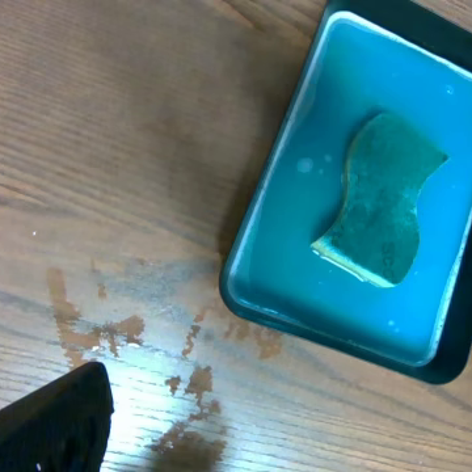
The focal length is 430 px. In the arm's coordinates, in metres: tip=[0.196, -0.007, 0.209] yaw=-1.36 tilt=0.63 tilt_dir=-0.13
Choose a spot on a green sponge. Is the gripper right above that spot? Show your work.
Green sponge: at (369, 243)
Going straight down, the gripper lands at: (225, 321)
Gap right in the picture ≈ 0.097 m
Gap up in the picture ≈ 0.058 m
Picture right, in the arm's axes = (cos(yaw), sin(yaw)) = (cos(-1.36), sin(-1.36)) = (0.209, -0.978)
Picture up, in the arm's axes = (-sin(yaw), cos(yaw)) = (0.978, 0.209)
Move = gap right × picture right + gap up × picture up = 0.097 × (0.209, -0.978) + 0.058 × (0.978, 0.209) = (0.077, -0.083) m
Goal = tip + move = (0.196, -0.007) + (0.077, -0.083) = (0.273, -0.090) m
Length of the move = √(0.077² + (-0.083)²) = 0.113 m
Lined up (within 0.02 m)? 0.113 ≥ 0.02, so no
